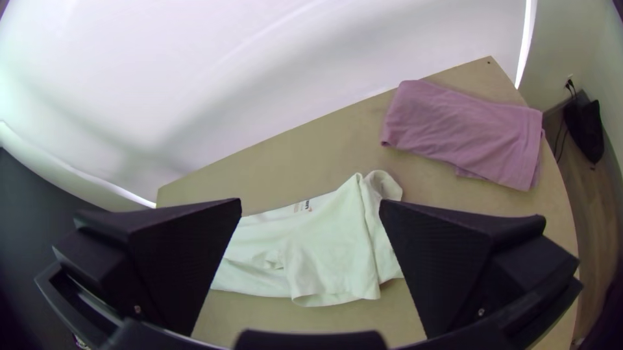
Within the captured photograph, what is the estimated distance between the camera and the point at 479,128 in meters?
0.291

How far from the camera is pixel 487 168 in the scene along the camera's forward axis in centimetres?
27.3

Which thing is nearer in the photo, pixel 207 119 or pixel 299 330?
pixel 299 330

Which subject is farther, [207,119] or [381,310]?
[207,119]

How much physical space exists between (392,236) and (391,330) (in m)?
0.312

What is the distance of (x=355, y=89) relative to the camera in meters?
0.519

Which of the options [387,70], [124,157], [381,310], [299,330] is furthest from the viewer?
[124,157]

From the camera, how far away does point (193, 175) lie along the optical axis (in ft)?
2.197

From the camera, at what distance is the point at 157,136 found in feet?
1.904

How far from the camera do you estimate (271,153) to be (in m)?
0.533

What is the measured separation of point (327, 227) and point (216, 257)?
0.294 meters

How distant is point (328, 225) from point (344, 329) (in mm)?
198

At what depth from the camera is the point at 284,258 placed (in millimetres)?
363

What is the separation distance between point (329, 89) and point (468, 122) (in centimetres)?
31.8

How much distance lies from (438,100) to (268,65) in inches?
13.48

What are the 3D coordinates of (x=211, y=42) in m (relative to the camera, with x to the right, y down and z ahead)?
(-0.198, -0.210, 0.373)

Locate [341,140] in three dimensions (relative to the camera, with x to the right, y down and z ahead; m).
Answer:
(0.061, -0.017, 0.454)

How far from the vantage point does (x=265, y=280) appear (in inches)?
15.24

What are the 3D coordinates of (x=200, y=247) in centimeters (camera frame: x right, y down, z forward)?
(-4.0, 3.6, 6.7)

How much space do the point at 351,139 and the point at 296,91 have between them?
0.177m

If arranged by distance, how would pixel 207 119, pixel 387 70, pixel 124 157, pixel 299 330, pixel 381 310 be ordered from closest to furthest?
pixel 381 310 → pixel 299 330 → pixel 387 70 → pixel 207 119 → pixel 124 157

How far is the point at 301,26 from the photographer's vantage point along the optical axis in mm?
375

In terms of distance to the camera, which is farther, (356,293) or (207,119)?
(207,119)
